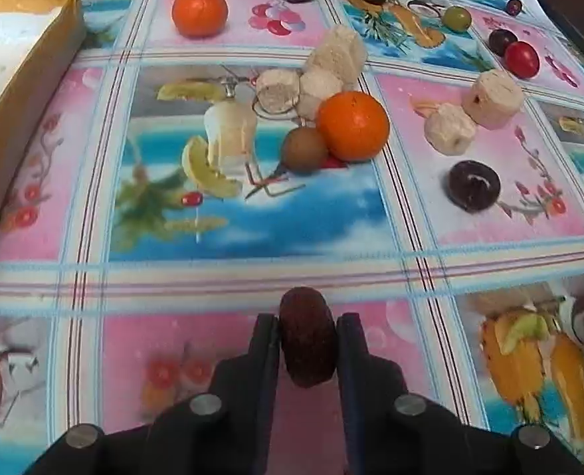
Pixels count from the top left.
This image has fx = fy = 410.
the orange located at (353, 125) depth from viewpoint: 18 centimetres
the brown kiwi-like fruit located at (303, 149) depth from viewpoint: 18 centimetres
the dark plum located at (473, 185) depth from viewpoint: 18 centimetres
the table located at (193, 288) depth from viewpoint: 15 centimetres
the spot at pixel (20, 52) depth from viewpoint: 20 centimetres
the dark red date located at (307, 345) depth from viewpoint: 11 centimetres
